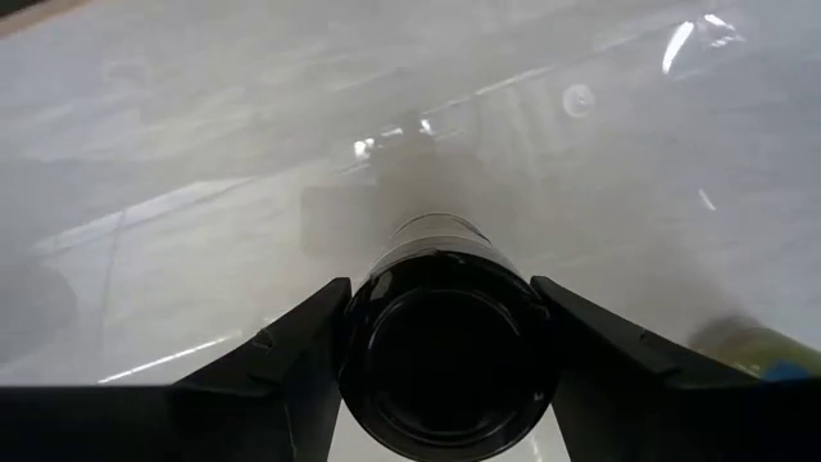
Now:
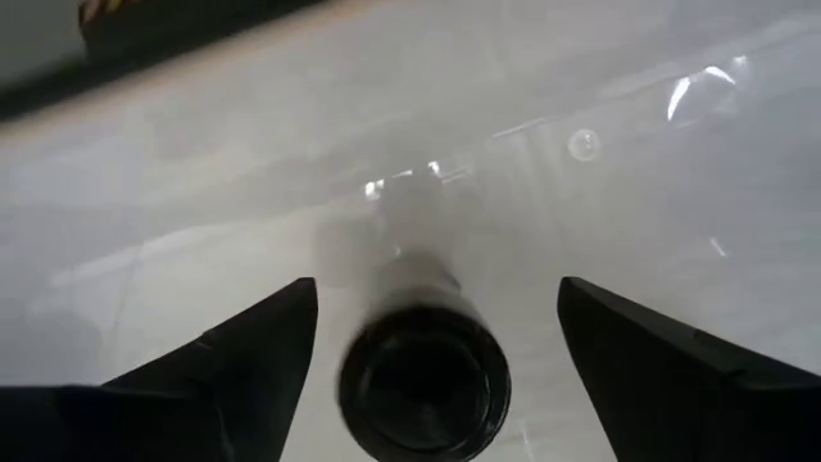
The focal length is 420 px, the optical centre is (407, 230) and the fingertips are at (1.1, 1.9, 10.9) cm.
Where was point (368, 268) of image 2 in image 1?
[360, 231]
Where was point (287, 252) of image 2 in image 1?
[276, 213]
